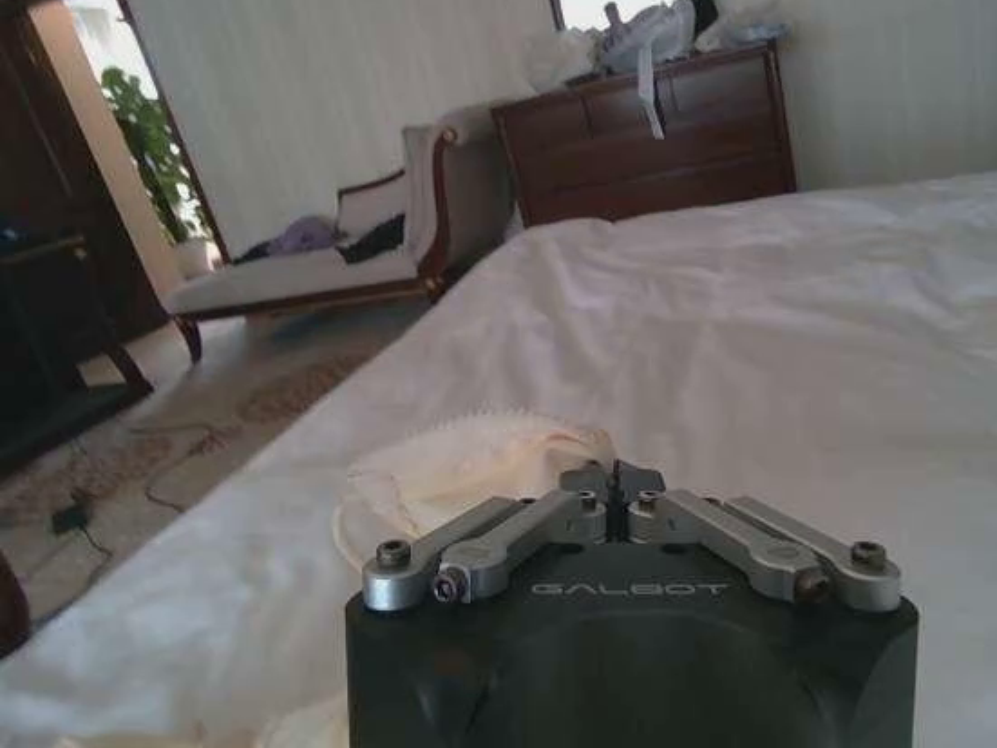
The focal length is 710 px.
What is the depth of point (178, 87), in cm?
397.7
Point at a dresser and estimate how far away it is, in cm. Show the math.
Location: (585, 151)
Endpoints: (508, 159), (783, 117)
Size in pixels = sqrt((783 - 508)^2 + (159 - 117)^2) = 278 px
True size ≈ 113.3 cm
Distance = focal length * true size / size in pixels = 710 * 113.3 / 278 = 289.4 cm
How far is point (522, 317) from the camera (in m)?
1.05
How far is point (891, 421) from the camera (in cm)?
57.0
